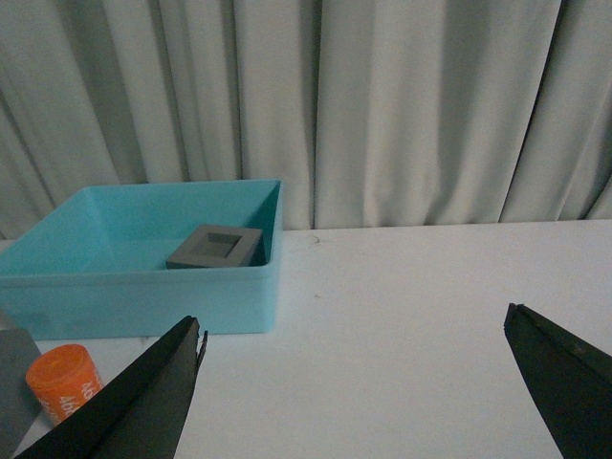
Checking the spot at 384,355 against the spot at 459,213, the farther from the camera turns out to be the spot at 459,213.
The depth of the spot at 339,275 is 54.8cm.
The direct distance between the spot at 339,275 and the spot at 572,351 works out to 47.1cm.
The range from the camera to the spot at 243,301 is 42.0cm.
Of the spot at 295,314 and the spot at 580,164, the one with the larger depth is the spot at 580,164.
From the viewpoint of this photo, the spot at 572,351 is 7.8cm away.
